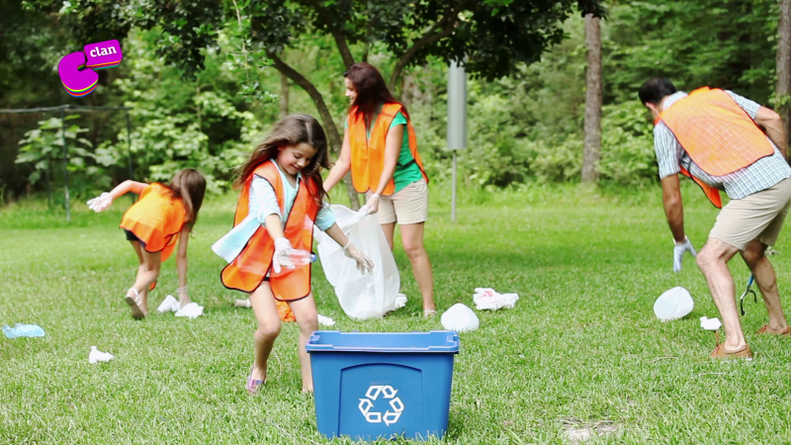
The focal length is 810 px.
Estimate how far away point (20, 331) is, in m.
5.539
